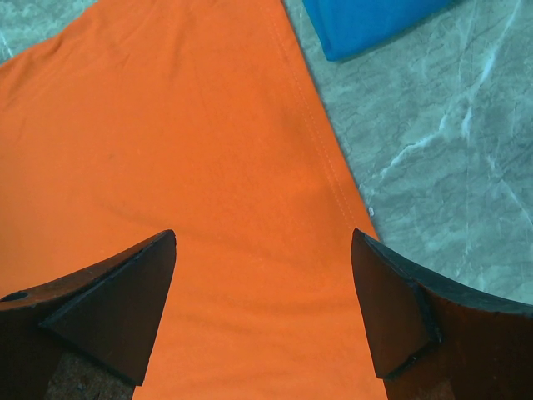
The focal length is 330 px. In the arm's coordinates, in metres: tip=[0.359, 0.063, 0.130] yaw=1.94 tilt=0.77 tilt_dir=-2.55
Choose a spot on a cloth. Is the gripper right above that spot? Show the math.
Cloth: at (161, 116)
Spot straight below the gripper: (300, 202)
Offset right in the picture ≈ -0.118 m
Offset up in the picture ≈ 0.072 m
Picture right, in the arm's axes = (cos(yaw), sin(yaw)) = (cos(1.94), sin(1.94)) = (-0.361, 0.933)
Picture up, in the arm's axes = (-sin(yaw), cos(yaw)) = (-0.933, -0.361)
Move = offset right × picture right + offset up × picture up = -0.118 × (-0.361, 0.933) + 0.072 × (-0.933, -0.361) = (-0.025, -0.136) m
Target = tip + move = (0.359, 0.063) + (-0.025, -0.136) = (0.334, -0.073) m
Length of the move = √((-0.025)² + (-0.136)²) = 0.138 m
Lined up (within 0.02 m)? 0.138 ≥ 0.02, so no
